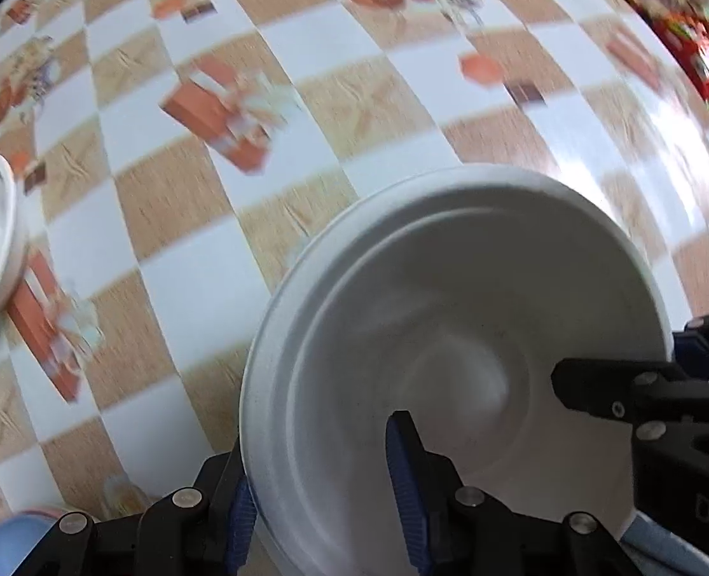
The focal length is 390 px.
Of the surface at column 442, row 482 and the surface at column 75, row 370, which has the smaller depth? the surface at column 442, row 482
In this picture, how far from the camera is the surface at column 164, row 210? 20.3 cm
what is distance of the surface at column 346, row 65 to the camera 22.0 cm
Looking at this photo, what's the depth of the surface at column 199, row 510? 6.8 cm
